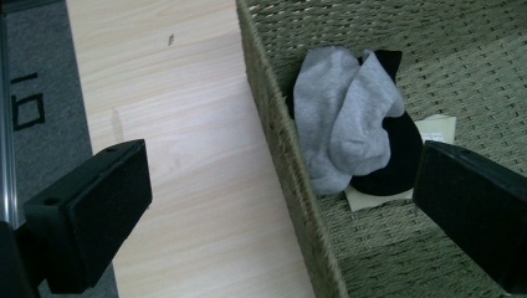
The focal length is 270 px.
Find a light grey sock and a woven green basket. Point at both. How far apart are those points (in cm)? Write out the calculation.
Light grey sock: pixel (329, 65), depth ≈ 24.9 cm
Woven green basket: pixel (379, 252), depth ≈ 25.2 cm
Offset across the image ≈ 18.2 cm
Depth offset = 25.2 - 24.9 = 0.3 cm
Straight-line distance = sqrt(offset across the image^2 + depth offset^2) = sqrt(18.2^2 + 0.3^2) = 18.2 cm
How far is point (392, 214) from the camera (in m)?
0.26
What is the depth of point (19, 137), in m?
0.97
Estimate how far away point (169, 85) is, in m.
0.30
